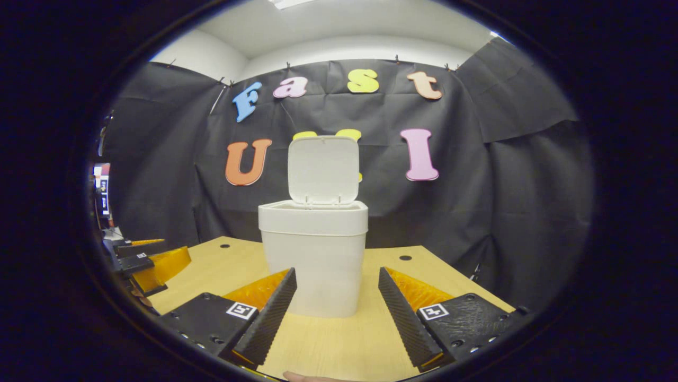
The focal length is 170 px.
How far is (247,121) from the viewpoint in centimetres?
85.4

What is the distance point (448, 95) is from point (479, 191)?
2.161ft

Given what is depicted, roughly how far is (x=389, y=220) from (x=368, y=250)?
190 mm

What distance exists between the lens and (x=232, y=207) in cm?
83.1

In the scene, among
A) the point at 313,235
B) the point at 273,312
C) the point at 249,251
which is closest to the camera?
the point at 273,312

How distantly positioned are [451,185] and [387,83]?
0.762 meters

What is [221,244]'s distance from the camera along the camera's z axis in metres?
0.703

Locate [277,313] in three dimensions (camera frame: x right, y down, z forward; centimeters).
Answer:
(-4.3, 8.9, 8.2)

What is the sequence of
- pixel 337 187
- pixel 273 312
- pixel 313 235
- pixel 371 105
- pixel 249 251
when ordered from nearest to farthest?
pixel 273 312 → pixel 313 235 → pixel 337 187 → pixel 249 251 → pixel 371 105

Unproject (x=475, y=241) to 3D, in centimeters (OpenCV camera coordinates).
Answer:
(75.1, 28.0, 69.3)

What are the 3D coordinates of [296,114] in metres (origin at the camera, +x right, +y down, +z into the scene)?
(-0.254, -0.527, 0.832)

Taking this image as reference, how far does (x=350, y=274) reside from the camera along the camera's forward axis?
0.278m

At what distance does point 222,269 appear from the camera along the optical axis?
1.500 ft

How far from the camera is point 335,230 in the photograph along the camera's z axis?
262 mm

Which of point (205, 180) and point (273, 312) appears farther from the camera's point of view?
point (205, 180)

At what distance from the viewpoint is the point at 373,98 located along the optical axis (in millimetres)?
789

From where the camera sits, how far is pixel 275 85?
84.4 centimetres

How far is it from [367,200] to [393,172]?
195mm

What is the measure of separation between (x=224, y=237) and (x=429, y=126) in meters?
1.353

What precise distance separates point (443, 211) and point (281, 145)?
92.6 cm

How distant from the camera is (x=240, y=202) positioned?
2.714ft

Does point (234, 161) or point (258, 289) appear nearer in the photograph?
point (258, 289)

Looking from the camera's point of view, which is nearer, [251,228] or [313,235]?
[313,235]
